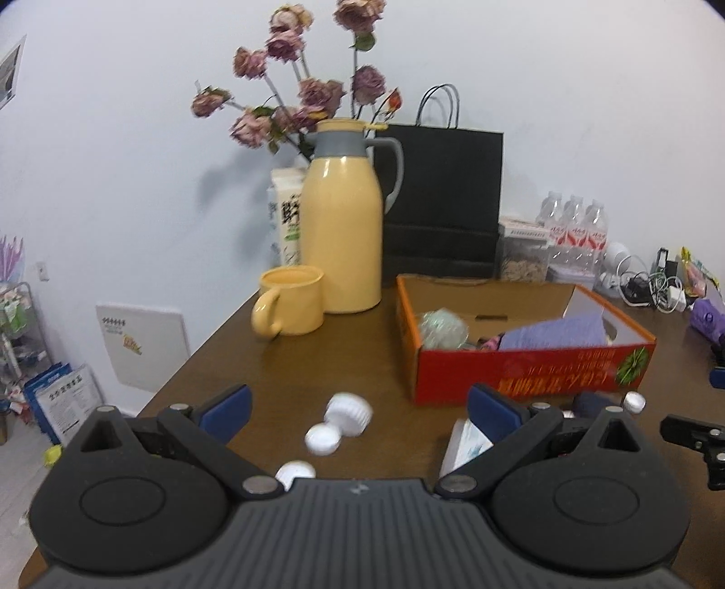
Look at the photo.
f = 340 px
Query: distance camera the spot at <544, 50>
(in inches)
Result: Approx. 21 inches
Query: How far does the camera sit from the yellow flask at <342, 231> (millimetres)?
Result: Approx. 509 millimetres
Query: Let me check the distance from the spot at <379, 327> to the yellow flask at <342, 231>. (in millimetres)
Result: Approx. 156 millimetres
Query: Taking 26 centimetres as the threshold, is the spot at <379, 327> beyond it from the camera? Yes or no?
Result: Yes
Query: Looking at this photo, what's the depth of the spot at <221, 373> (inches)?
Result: Approx. 15 inches
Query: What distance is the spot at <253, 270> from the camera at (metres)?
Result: Approx. 0.84 metres
